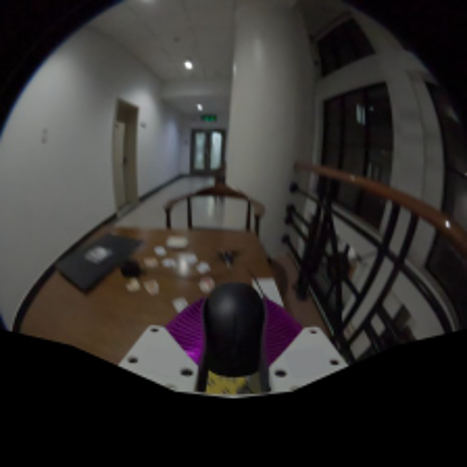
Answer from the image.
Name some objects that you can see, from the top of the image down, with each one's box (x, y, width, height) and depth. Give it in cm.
- wooden chair: [165, 181, 100, 55]; 136.9 cm
- black laptop: [56, 233, 86, 59]; 44.9 cm
- small white card: [154, 246, 13, 10]; 57.4 cm
- small black object: [219, 250, 19, 17]; 56.4 cm
- small white card: [179, 252, 19, 13]; 55.9 cm
- small white card: [144, 256, 14, 13]; 51.4 cm
- small black object: [121, 261, 21, 16]; 42.8 cm
- small white card: [196, 263, 15, 10]; 51.8 cm
- small white card: [125, 279, 15, 13]; 41.1 cm
- small white card: [144, 279, 14, 17]; 41.2 cm
- small white card: [173, 298, 15, 15]; 37.6 cm

